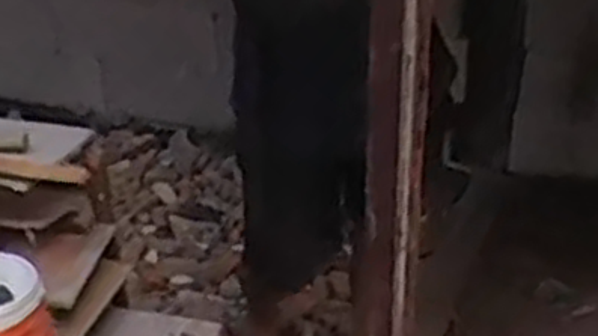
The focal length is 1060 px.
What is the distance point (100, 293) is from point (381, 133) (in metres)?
0.96

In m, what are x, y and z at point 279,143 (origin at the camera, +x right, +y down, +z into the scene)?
(-0.037, -0.045, 1.978)

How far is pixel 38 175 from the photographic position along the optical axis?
1.63 metres

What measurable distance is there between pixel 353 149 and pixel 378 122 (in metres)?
0.75

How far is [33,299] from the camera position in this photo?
5.248ft

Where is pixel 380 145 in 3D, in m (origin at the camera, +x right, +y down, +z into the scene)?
(0.089, -0.024, 1.162)

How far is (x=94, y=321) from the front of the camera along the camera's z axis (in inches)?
76.19

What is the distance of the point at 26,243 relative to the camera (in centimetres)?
184.7

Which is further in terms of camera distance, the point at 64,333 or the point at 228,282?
the point at 228,282

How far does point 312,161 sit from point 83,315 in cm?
50.6

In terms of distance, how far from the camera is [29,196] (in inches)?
67.45

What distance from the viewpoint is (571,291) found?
2775 millimetres

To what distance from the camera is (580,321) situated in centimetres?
276.0

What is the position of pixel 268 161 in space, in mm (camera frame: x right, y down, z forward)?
(-58, -11, 2035)

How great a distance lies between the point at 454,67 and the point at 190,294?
0.93 metres

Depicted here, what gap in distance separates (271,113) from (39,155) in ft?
1.39

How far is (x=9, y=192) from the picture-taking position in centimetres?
166.4

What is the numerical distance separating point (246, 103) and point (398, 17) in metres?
0.85

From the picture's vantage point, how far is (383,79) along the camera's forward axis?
1.16 m
